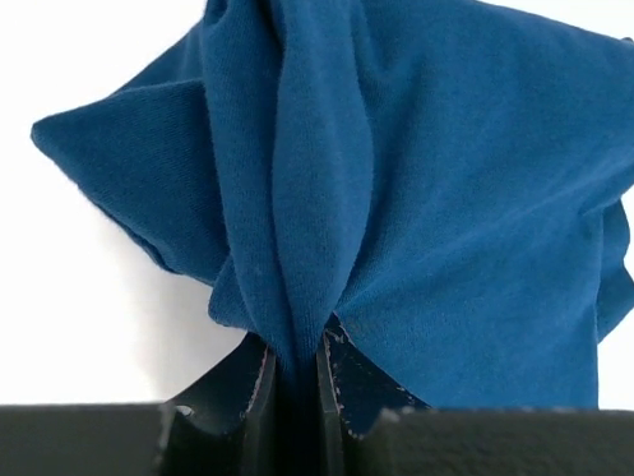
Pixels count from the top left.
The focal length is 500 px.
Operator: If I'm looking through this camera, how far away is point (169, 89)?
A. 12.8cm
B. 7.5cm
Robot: A
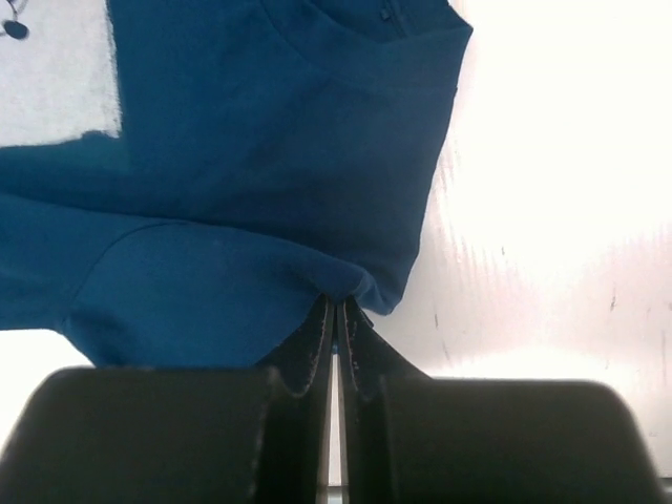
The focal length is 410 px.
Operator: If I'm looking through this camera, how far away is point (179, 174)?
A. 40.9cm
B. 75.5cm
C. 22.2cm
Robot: C
